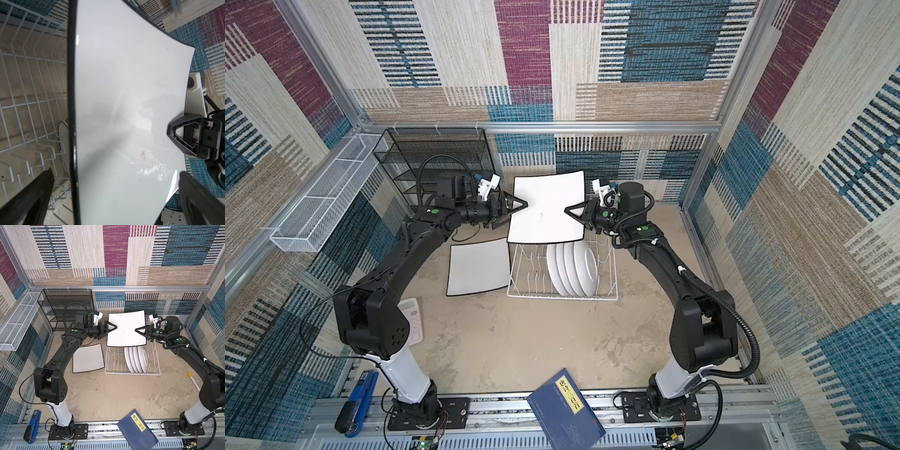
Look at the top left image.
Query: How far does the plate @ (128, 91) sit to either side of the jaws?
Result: 1.2 cm to the right.
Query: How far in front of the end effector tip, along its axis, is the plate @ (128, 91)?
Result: ~3.9 cm.
